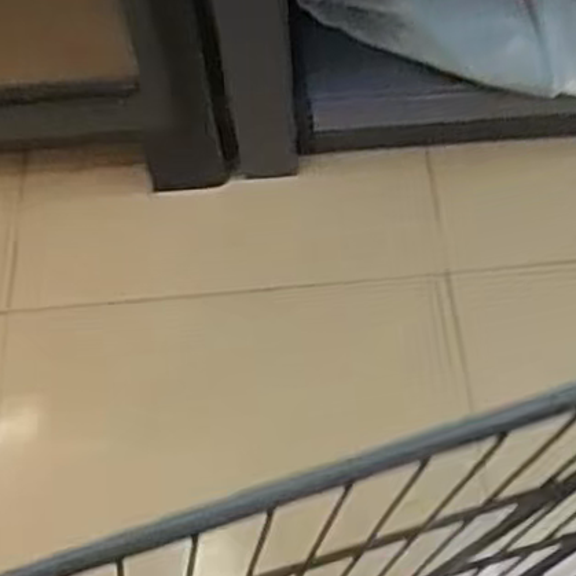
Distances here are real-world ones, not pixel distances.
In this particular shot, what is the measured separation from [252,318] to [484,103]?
1.427 ft

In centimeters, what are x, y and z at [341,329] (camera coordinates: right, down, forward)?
(7.7, 5.6, 129.6)

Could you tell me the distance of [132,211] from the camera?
1.344 m

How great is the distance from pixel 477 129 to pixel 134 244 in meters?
0.530

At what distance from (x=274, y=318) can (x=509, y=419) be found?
934 mm

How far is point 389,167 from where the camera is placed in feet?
4.572

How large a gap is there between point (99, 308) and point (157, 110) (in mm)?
280

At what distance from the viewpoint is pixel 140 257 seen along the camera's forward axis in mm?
1317

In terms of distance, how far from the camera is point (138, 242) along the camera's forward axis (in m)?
1.324

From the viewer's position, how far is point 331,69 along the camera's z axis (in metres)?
1.287

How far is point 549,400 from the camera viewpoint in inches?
14.31

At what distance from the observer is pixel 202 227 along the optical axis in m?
1.340

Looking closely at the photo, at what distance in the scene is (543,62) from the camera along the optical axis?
119.4 centimetres

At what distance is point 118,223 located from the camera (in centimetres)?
133.3

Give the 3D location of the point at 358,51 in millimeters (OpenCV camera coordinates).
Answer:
(100, -335, 1289)

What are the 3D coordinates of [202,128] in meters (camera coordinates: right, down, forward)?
(-0.110, -0.214, 1.252)

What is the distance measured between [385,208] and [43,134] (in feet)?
1.567
